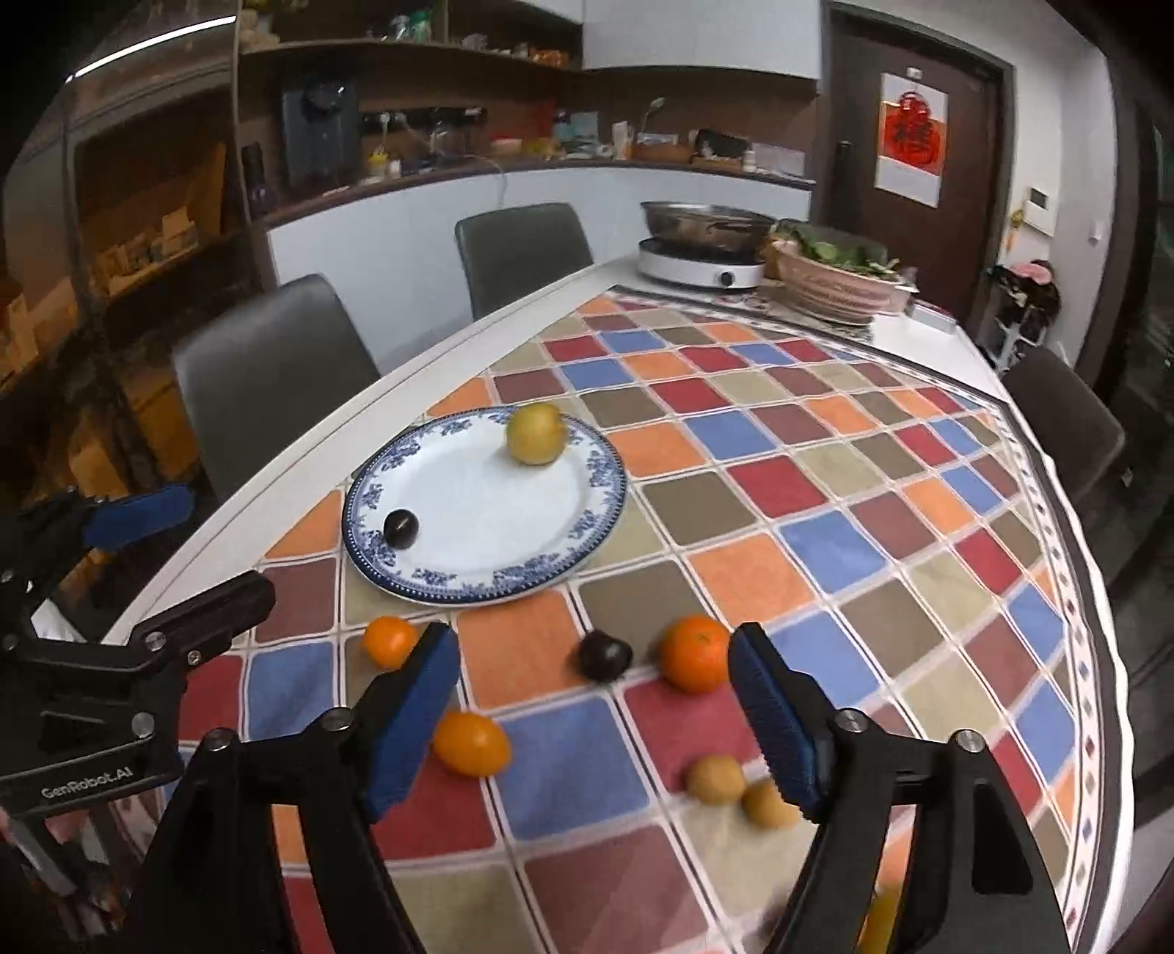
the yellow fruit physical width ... 49mm
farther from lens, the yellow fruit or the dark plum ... the yellow fruit
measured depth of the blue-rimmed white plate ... 317mm
